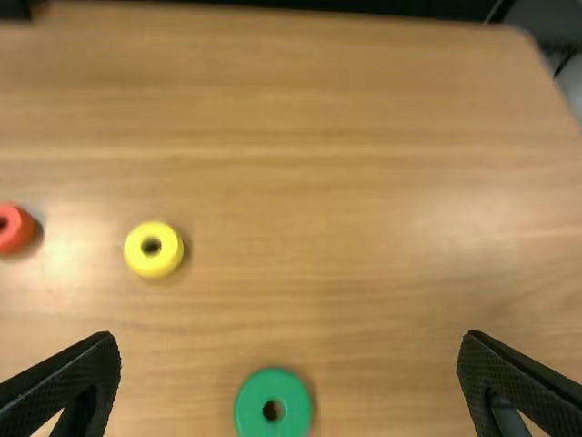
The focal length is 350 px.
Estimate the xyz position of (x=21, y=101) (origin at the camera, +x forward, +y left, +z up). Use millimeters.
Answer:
(356, 269, 121)

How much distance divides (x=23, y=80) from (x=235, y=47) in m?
0.231

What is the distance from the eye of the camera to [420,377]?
0.953 ft

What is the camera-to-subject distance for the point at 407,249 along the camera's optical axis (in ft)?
1.111

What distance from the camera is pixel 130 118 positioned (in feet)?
1.191

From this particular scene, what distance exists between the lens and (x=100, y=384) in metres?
0.086

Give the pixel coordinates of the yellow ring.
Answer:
(153, 248)

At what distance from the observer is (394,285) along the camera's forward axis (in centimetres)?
32.2

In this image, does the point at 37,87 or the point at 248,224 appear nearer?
the point at 248,224

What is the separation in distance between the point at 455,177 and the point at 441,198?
0.036 m

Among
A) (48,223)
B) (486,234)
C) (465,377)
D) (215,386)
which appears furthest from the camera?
(486,234)

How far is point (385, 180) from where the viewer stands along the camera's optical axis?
369 mm

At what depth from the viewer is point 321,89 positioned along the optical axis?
41.2 centimetres

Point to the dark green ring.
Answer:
(274, 406)

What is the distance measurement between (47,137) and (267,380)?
0.307 m

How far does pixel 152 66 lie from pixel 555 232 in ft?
1.555

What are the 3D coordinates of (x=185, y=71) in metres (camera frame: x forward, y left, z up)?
(0.398, 0.114, 0.169)

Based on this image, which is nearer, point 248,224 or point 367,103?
point 248,224

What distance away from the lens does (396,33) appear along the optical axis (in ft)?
1.545
